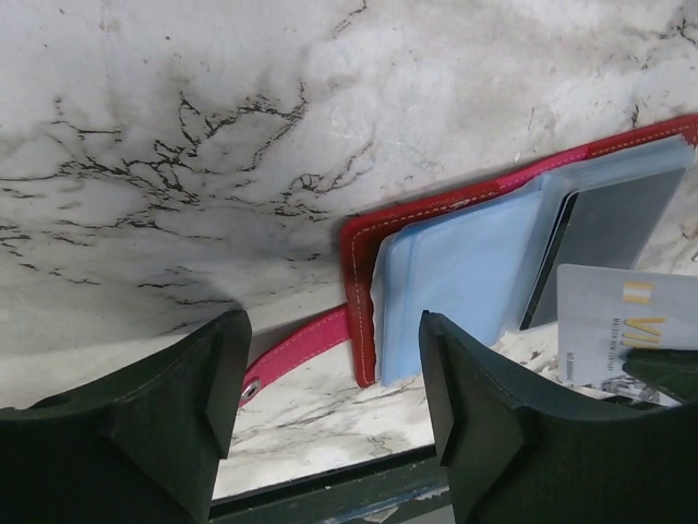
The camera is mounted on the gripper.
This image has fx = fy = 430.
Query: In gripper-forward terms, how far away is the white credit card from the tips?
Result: Around 0.9 centimeters.
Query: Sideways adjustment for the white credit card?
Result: Right: 10.7 centimeters.
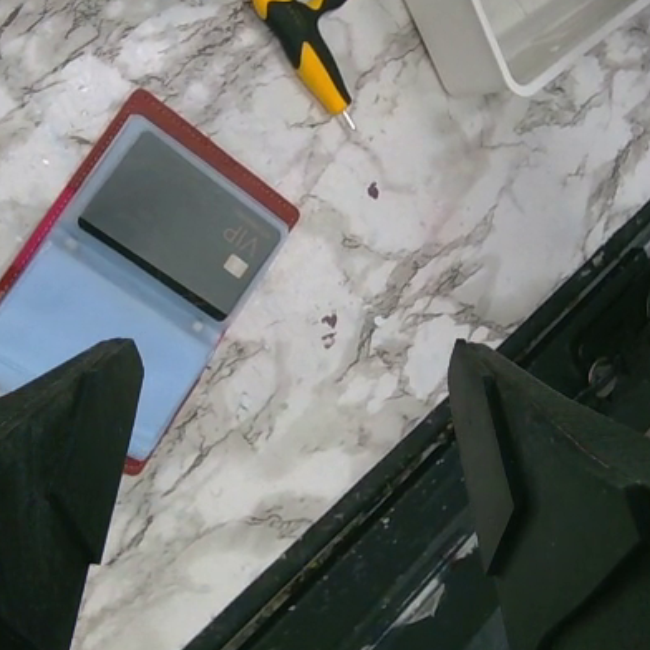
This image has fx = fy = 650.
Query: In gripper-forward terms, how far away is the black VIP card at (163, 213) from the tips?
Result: Around 13.7 centimeters.
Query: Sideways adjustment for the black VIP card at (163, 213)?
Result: Left: 6.8 centimeters.
